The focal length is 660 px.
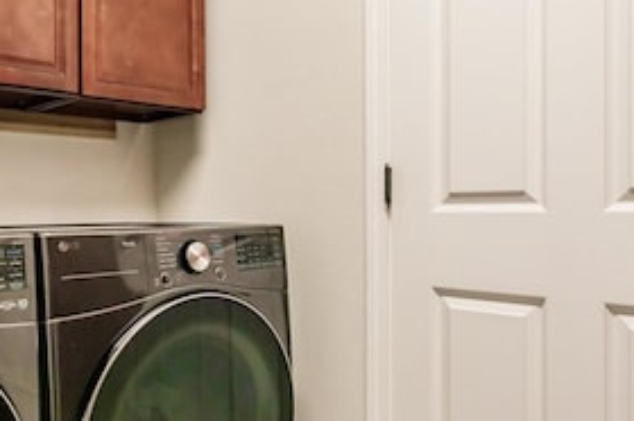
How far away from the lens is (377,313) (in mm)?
1677

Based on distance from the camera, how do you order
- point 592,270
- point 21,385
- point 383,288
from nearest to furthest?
point 21,385 < point 592,270 < point 383,288

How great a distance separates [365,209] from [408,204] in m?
0.11

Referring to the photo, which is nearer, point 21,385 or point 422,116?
point 21,385

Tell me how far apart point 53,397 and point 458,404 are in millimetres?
906

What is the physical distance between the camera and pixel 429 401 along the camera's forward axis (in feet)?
5.27

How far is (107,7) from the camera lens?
1.63m

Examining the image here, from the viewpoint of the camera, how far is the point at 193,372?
1.38 meters

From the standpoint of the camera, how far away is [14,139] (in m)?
1.81

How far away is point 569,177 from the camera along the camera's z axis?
4.68ft

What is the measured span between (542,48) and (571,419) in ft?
2.44

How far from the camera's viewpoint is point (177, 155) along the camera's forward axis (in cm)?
212

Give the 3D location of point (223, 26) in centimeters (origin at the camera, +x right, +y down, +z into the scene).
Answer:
(-29, -55, 196)

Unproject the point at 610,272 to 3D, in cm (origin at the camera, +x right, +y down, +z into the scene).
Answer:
(53, 12, 139)

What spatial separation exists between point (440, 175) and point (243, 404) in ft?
2.26

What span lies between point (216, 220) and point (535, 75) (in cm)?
96

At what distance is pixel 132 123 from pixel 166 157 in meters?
0.16

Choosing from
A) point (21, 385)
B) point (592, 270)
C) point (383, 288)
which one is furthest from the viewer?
point (383, 288)

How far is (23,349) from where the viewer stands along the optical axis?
1.06 metres

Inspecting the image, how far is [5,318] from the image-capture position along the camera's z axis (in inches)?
40.8

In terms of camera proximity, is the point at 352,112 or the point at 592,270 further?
the point at 352,112

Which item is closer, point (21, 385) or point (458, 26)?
point (21, 385)

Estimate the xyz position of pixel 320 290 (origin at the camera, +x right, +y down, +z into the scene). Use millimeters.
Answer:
(-3, 215, 1783)
